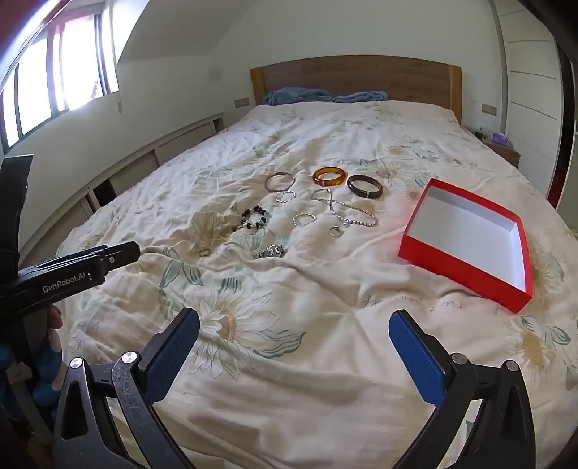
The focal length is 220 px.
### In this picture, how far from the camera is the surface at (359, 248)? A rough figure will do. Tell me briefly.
About 1 foot from the camera.

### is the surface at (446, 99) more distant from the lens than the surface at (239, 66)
No

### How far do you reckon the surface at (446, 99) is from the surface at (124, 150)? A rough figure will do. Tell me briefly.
~8 feet

